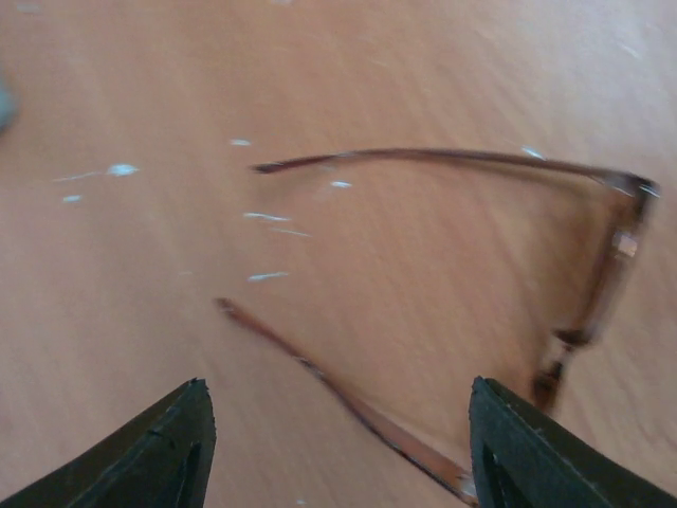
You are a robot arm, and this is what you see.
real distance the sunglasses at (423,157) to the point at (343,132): 3.8 centimetres
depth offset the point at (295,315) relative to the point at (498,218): 3.1 centimetres
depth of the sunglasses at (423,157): 18.1 centimetres
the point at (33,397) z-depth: 26.4 centimetres
